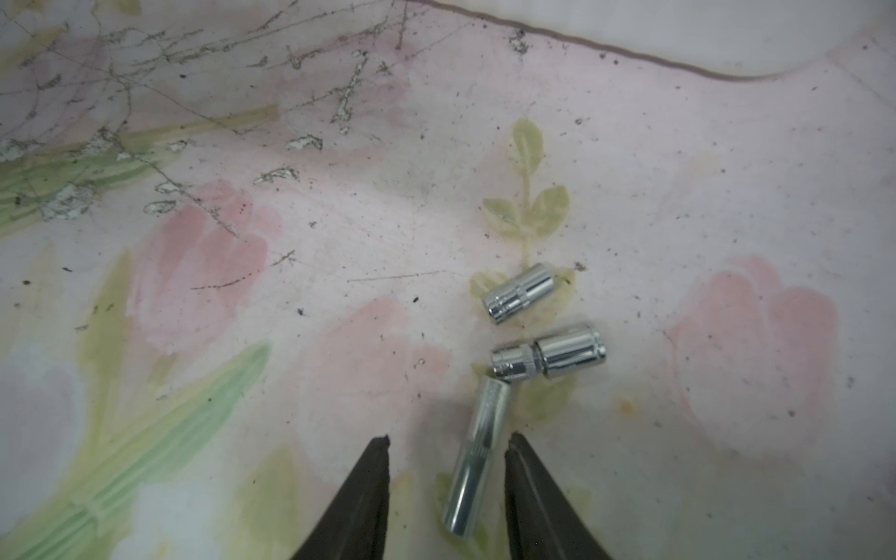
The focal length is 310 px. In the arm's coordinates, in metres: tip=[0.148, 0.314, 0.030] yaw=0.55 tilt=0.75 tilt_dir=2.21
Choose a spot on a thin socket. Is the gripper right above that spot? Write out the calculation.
Thin socket: at (493, 401)
Where the gripper would land: (449, 441)
Offset right in the image ≈ 0.016 m
Offset up in the image ≈ 0.014 m
Image right, in the arm's axes = (cos(yaw), sin(yaw)) = (cos(0.55), sin(0.55)) = (0.853, 0.523)
Image up, in the arm's axes = (-sin(yaw), cos(yaw)) = (-0.523, 0.853)
Move = offset right × image right + offset up × image up = 0.016 × (0.853, 0.523) + 0.014 × (-0.523, 0.853) = (0.006, 0.020) m
Goal = tip + move = (0.148, 0.314) + (0.006, 0.020) = (0.154, 0.334) m
Length of the move = √(0.006² + 0.020²) = 0.021 m
Lined up (within 0.02 m)? 0.021 ≥ 0.02, so no
